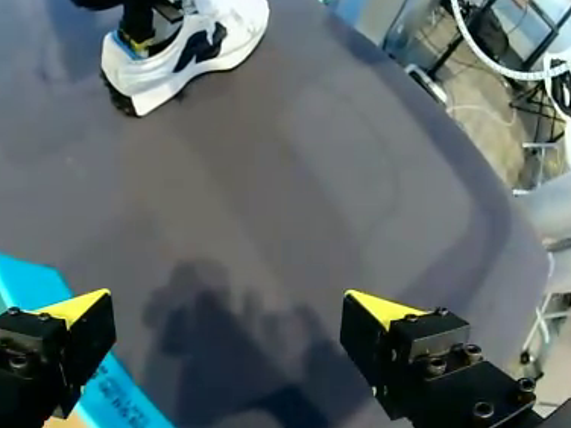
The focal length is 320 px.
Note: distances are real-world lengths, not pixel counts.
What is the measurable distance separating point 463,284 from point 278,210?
0.32 m

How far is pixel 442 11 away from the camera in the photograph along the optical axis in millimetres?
1909

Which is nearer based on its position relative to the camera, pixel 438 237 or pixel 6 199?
pixel 6 199

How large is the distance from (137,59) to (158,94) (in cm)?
7.0

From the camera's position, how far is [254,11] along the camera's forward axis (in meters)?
0.42

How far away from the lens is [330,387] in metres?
0.36

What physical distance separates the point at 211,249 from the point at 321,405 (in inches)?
9.67

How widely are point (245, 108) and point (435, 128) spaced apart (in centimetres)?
32.9

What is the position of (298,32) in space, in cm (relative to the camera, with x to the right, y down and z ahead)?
(3.3, -31.5, 50.2)

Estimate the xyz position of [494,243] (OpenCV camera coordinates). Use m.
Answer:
(0.365, 0.062, 0.472)

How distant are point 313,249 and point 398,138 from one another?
229 mm

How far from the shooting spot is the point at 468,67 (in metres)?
1.76

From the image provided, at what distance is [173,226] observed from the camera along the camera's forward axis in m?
0.37

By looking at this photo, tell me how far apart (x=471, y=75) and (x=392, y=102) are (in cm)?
179.5

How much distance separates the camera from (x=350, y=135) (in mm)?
460

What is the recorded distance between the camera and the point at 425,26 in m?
1.77

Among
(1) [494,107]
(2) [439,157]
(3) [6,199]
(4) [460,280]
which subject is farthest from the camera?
(1) [494,107]

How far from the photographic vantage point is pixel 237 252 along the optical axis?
0.38 m

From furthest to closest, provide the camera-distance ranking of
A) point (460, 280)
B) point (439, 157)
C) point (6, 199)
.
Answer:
point (439, 157), point (460, 280), point (6, 199)

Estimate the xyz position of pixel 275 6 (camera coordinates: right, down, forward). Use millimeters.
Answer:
(-5, -384, 512)

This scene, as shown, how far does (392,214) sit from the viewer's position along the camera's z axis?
1.448 ft

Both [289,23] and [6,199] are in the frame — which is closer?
[6,199]
